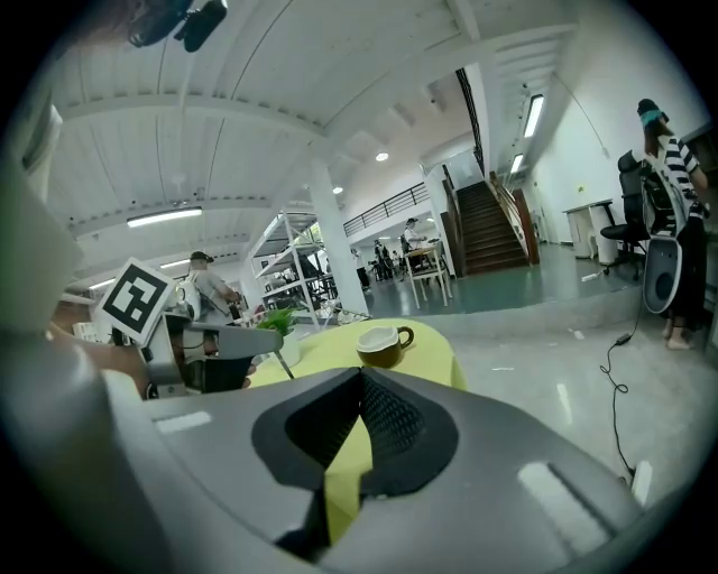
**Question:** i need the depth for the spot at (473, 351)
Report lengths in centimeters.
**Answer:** The spot at (473, 351) sits about 126 centimeters away.

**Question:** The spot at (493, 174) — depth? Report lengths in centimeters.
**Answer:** Roughly 295 centimeters from the viewpoint.

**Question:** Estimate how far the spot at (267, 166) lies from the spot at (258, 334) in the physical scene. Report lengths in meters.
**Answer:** Roughly 2.92 meters in a straight line.

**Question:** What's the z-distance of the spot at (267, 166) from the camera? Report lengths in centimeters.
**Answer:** That's 204 centimeters.

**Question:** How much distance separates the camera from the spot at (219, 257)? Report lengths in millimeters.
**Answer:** Approximately 4628 millimeters.

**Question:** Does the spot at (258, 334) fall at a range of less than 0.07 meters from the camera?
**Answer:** Nope.

